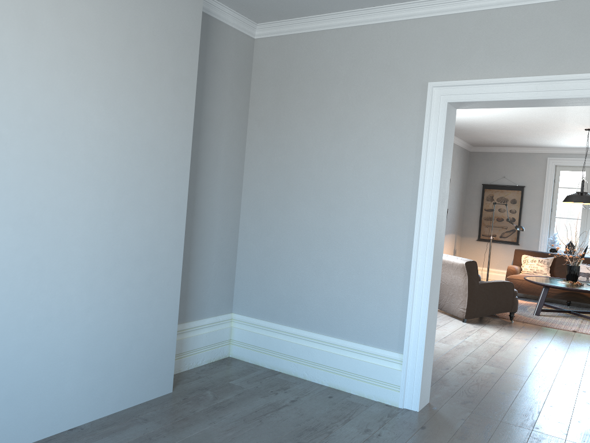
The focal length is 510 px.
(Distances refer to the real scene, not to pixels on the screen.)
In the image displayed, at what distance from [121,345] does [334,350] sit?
5.01ft

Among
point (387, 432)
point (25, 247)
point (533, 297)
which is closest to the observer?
point (25, 247)

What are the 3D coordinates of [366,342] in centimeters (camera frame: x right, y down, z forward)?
(51, 89, 365)

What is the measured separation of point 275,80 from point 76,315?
237 cm

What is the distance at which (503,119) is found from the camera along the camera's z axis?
7.21m

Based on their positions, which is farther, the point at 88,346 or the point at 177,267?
the point at 177,267

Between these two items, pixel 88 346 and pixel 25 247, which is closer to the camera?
pixel 25 247

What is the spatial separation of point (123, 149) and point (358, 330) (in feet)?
6.67

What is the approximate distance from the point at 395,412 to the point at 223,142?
234 centimetres

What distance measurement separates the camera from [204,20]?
3738mm

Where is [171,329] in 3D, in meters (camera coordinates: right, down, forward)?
(-0.81, 0.73, 3.35)

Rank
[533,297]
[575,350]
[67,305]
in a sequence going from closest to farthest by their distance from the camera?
[67,305] < [575,350] < [533,297]

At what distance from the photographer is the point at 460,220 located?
33.4ft

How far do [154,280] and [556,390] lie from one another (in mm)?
3272

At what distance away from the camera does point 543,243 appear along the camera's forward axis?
31.4ft

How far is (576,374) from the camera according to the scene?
4597 mm

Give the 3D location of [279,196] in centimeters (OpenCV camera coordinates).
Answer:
(-13, -17, 408)

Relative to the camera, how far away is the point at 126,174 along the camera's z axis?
294 centimetres

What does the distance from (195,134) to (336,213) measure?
1.19 metres

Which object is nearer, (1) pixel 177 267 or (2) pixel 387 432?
(2) pixel 387 432

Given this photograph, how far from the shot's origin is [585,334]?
633 cm

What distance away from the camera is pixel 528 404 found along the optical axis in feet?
12.3

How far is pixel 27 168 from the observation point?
8.04 ft
